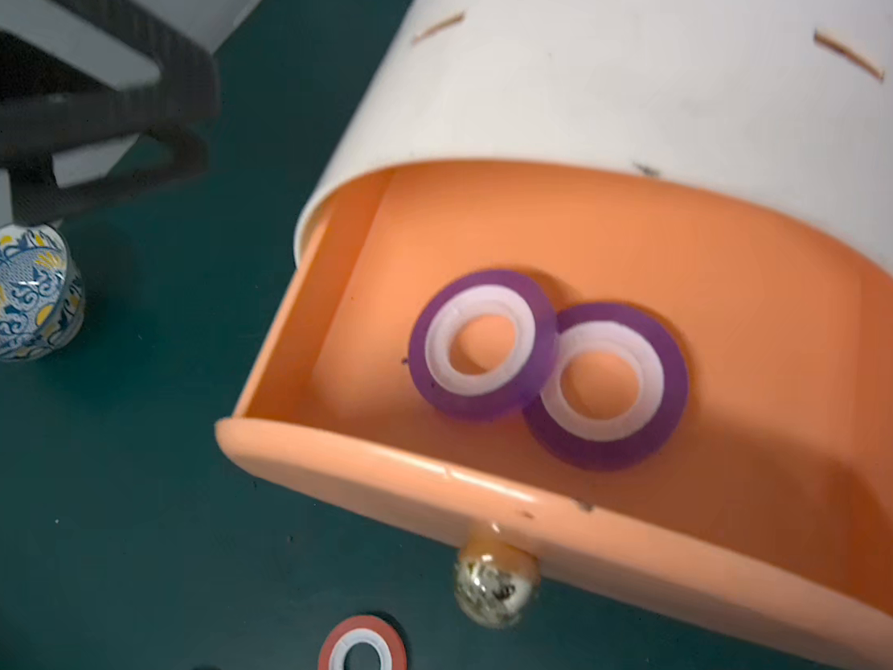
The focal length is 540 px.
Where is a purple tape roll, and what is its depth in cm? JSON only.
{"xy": [504, 293], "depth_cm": 18.8}
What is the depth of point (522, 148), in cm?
13.5
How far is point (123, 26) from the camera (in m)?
0.135
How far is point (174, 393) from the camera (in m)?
0.438
